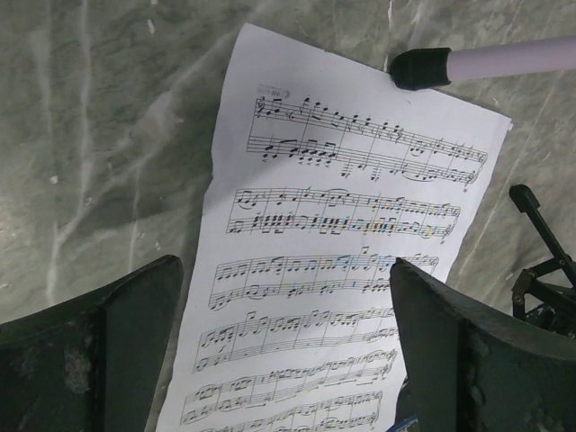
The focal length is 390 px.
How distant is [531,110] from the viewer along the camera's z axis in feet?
0.874

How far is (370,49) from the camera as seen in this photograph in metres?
0.187

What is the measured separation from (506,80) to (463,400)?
0.229 metres

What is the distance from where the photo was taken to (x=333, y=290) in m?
0.246

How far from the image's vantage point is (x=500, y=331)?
0.077 meters

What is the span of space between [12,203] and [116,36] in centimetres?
7.2

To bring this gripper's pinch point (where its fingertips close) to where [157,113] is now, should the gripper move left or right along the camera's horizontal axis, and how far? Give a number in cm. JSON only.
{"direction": "left", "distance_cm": 5.1}

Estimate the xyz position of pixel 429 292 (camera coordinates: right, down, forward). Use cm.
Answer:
(3.9, 2.1, 10.4)

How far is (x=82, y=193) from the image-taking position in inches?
6.11

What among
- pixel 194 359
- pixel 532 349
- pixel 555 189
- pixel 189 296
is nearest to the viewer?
pixel 532 349

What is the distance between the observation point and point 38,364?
7.0cm

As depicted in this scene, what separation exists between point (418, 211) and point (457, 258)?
78 mm

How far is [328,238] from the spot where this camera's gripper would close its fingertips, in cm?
8.1

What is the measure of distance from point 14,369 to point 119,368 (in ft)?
0.126

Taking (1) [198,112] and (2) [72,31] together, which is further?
(1) [198,112]

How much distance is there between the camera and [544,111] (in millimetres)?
275

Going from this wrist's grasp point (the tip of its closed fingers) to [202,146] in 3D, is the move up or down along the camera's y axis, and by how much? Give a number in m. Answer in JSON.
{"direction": "up", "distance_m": 0.049}

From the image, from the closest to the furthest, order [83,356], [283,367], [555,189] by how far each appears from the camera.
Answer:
[83,356] < [283,367] < [555,189]

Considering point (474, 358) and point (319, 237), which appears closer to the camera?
point (474, 358)

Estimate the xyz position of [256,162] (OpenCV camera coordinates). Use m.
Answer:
(-0.014, -0.025, 0.184)

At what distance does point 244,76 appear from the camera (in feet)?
0.540

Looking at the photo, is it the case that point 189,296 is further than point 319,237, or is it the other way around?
point 319,237

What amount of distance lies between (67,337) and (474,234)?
292 mm

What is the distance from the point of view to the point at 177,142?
0.164 meters

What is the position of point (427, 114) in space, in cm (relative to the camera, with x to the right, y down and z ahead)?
(8.1, -5.8, 22.1)

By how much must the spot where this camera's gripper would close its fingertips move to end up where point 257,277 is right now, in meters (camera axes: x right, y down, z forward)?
(-0.015, 0.015, 0.065)
